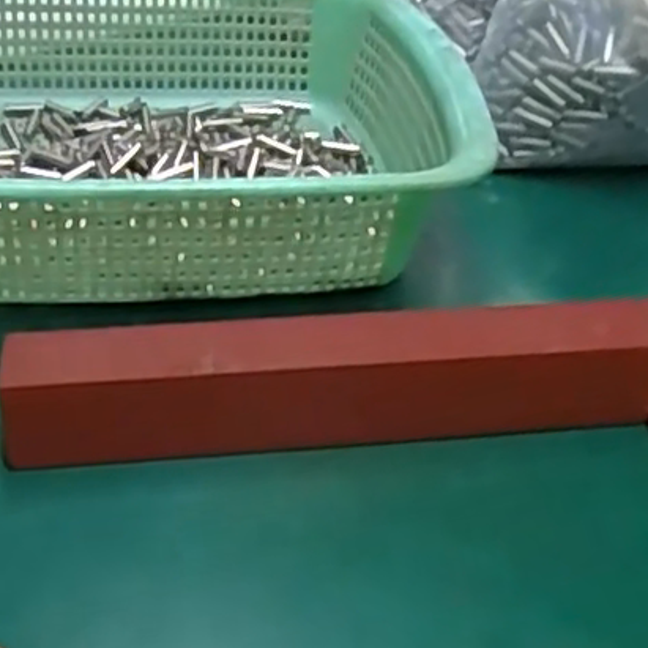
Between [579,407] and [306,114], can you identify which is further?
[306,114]

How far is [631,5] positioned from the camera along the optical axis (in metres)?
0.472

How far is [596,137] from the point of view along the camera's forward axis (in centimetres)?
48.6

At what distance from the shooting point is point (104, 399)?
31.4cm

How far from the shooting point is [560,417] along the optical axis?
14.10 inches

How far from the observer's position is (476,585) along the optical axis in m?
0.314

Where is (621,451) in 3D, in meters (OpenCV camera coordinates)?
(0.105, 0.044, 0.358)

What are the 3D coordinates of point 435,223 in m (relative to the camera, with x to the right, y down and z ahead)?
(0.059, -0.054, 0.518)

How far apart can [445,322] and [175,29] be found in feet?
0.852

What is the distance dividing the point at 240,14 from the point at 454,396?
10.55 inches

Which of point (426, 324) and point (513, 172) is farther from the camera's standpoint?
point (513, 172)

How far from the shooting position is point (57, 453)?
0.325 meters

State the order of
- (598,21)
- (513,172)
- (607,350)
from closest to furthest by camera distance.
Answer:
(607,350)
(598,21)
(513,172)

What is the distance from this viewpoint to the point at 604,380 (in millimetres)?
349

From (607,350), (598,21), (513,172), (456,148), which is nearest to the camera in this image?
(607,350)

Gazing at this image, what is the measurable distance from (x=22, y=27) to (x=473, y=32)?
0.249m

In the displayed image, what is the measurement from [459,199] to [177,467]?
24.6 centimetres

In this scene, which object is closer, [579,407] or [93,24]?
[579,407]

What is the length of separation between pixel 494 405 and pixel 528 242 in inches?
7.64

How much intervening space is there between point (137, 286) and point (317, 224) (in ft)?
0.247

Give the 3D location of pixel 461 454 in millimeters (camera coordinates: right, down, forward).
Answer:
(48, 45, 353)

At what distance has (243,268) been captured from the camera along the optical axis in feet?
1.256

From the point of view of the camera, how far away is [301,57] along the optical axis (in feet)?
1.724
